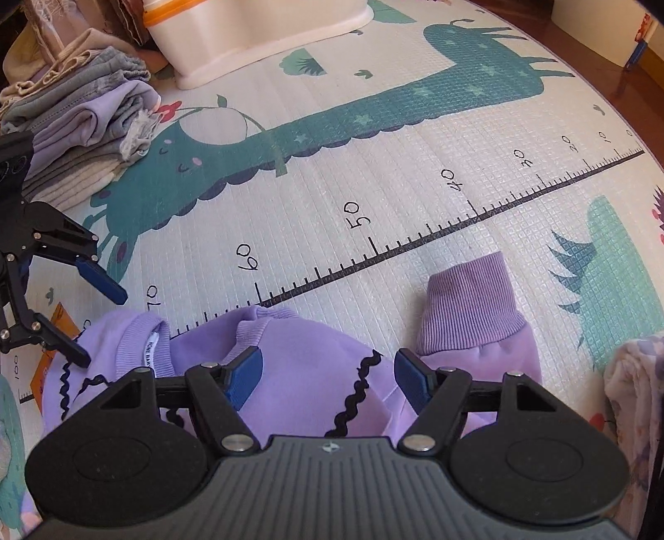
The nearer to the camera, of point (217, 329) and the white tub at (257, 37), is point (217, 329).
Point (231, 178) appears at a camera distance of three hundred millimetres.
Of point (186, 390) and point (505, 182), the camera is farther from point (505, 182).
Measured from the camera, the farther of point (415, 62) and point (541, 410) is point (415, 62).
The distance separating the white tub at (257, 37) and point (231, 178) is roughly two hundred eighty-five millimetres.
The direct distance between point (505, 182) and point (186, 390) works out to three hundred twelve millimetres.
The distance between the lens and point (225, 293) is two hundred fifty-four millimetres.
